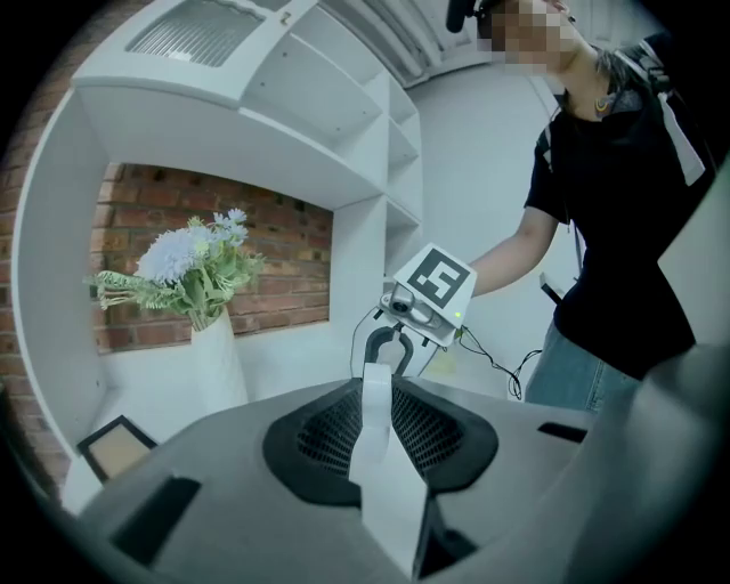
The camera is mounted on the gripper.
Of pixel (340, 322) and pixel (290, 149), the lower depth value goes to pixel (290, 149).
Of pixel (487, 326) and pixel (365, 261), nearest the camera position is pixel (365, 261).
When pixel (234, 267) and pixel (505, 167) are compared by distance to the camera, the closer is pixel (234, 267).
The straight-line distance between pixel (378, 381) and pixel (290, 149) is 41.0 cm.
The distance between the lens and pixel (378, 381) is 10.0 cm.
The segment joining pixel (487, 326) and pixel (365, 261) has a length of 52.8 cm.
The distance separating pixel (505, 167) and pixel (340, 322) is roughly 105.6 cm.
